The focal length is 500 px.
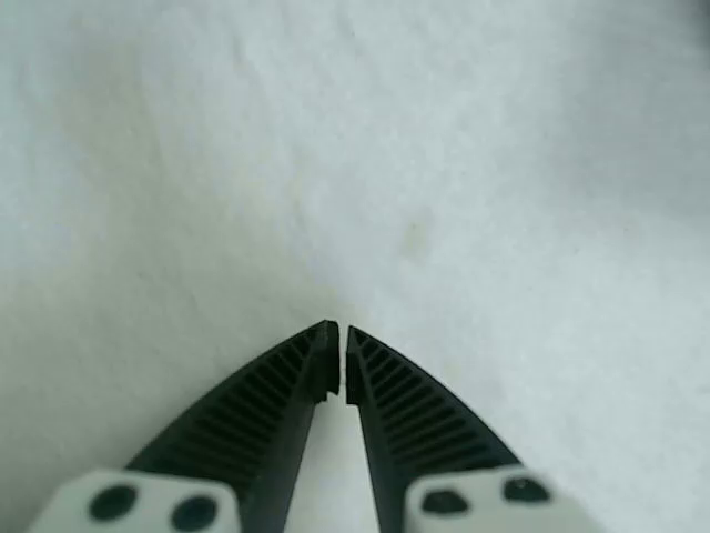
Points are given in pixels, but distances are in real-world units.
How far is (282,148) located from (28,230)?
74mm

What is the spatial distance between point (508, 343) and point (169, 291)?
94 millimetres

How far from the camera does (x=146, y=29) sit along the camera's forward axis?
0.476ft

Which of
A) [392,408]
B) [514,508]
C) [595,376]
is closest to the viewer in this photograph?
[514,508]

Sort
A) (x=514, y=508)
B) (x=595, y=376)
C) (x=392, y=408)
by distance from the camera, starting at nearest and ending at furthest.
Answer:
(x=514, y=508)
(x=392, y=408)
(x=595, y=376)

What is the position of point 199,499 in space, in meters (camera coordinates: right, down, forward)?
(-0.023, 0.032, 0.070)

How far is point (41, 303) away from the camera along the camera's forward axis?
137 mm

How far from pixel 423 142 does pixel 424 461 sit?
89 mm

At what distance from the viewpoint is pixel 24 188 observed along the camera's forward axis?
0.460 ft

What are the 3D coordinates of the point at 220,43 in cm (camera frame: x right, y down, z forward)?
(-4.2, -6.4, 14.5)

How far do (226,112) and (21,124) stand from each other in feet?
0.191

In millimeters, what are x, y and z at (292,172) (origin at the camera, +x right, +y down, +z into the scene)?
(-21, -27, 141)

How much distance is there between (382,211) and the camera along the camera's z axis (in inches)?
5.53

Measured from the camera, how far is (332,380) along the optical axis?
126 mm

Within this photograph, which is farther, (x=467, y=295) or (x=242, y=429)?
(x=467, y=295)

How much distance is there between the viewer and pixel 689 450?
13.5cm

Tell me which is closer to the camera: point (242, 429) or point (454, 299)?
point (242, 429)

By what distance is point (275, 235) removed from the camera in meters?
0.140

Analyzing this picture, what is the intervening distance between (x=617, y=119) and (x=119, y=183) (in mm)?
142

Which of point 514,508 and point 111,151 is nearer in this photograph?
point 514,508

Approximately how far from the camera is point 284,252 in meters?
0.139

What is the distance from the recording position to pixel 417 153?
14.2cm

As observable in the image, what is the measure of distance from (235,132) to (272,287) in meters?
0.045
